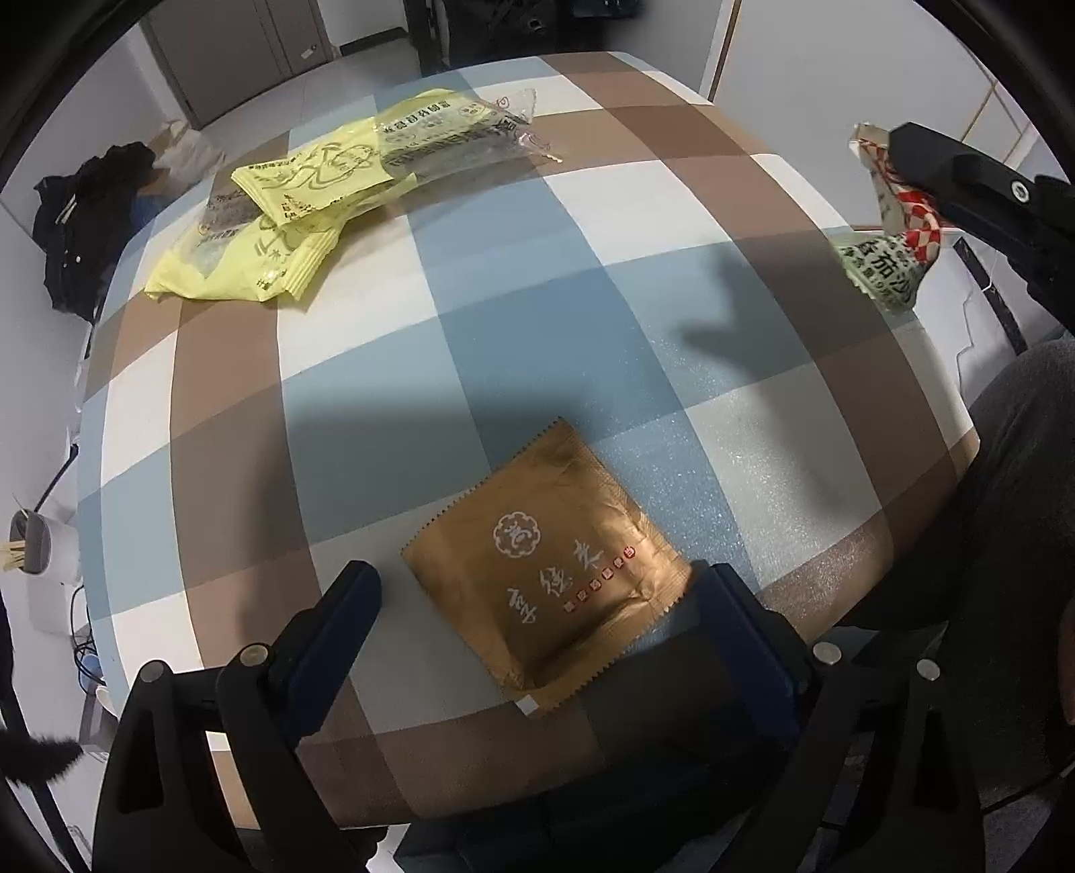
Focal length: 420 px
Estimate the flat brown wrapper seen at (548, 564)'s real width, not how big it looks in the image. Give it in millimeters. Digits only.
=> 59
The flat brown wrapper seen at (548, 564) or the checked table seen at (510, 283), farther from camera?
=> checked table
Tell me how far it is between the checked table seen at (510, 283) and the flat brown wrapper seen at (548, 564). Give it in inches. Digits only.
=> 3.7
